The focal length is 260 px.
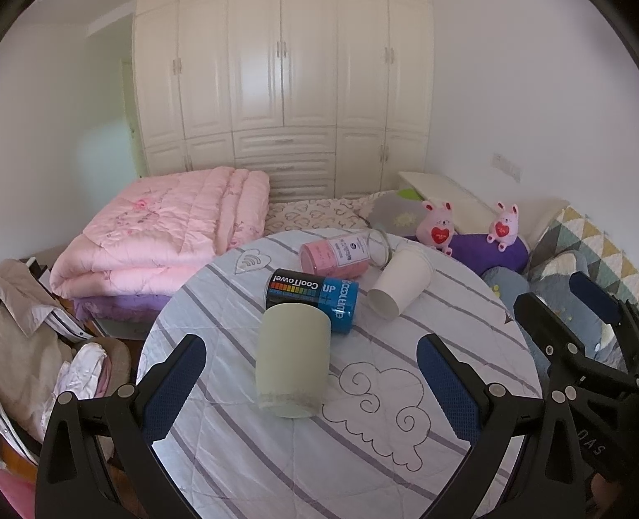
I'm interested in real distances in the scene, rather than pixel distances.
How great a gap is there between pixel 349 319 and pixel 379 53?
1980mm

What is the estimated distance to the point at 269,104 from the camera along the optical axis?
158.5 centimetres

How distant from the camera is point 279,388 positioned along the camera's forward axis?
195 mm

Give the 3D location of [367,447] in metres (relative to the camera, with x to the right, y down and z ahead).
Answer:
(0.048, 0.181, 0.194)

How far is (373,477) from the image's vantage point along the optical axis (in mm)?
167

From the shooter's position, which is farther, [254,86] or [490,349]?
[254,86]

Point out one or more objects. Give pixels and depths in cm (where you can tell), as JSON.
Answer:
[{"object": "white paper cup", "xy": [399, 286], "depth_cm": 31.3}, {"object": "round striped table", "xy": [439, 321], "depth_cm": 32.4}, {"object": "blue-black can", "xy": [313, 298]}, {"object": "pink jar", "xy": [341, 257], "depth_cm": 35.2}, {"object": "pale green cup", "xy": [292, 359], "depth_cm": 21.4}, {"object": "folded pink quilt", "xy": [162, 235], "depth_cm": 78.7}]

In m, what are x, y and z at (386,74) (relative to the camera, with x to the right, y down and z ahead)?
(0.519, -1.384, 1.490)

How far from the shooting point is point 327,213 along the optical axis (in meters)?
1.486

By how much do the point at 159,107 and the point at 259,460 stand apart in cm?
220.2

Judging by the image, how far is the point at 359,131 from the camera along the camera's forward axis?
1.765 m

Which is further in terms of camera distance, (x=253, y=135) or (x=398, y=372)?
(x=253, y=135)

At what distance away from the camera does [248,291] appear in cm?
36.7

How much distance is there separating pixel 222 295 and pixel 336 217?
3.800 feet

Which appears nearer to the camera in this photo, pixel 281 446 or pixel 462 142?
pixel 281 446

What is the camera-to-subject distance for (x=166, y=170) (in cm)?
174.4

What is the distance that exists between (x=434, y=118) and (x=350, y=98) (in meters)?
0.683

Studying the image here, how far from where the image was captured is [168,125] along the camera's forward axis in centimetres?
153.1
